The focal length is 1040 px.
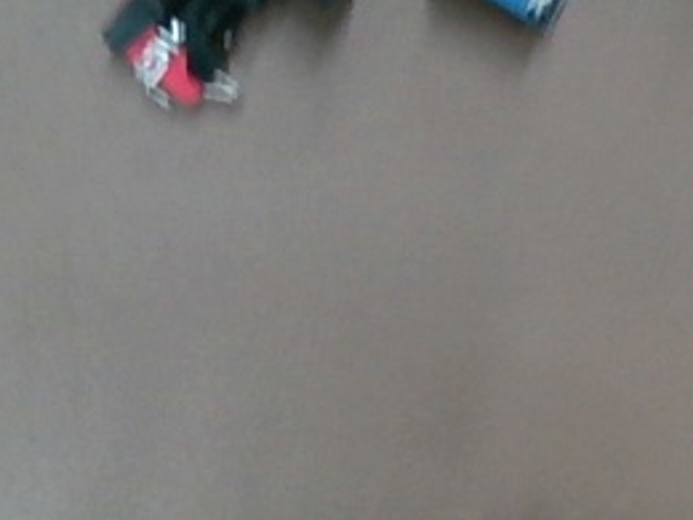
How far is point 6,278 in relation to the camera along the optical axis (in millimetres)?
295

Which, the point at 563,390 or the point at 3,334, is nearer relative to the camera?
the point at 3,334

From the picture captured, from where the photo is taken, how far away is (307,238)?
0.988ft

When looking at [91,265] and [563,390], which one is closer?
[91,265]

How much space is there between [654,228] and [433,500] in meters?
0.11

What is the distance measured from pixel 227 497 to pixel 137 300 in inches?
2.52

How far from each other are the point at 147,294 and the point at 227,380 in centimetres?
3.3

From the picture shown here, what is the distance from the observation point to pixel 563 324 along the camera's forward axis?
1.030 feet

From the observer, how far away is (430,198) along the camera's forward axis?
303mm

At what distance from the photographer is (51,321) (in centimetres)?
29.8

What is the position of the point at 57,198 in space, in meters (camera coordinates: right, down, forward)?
(-0.076, -0.016, 0.293)

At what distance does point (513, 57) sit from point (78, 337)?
0.14 metres

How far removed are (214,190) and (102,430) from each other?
7.5 cm

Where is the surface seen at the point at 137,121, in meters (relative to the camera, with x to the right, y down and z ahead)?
(-0.055, -0.037, 0.291)

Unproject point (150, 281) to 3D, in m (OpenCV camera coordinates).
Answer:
(-0.053, 0.006, 0.299)

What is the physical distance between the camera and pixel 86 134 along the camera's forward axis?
0.953 ft

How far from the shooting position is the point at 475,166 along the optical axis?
0.30 meters

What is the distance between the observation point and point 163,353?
30.3 cm

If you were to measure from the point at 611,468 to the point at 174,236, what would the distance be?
153mm

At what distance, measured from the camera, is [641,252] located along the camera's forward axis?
12.29 inches
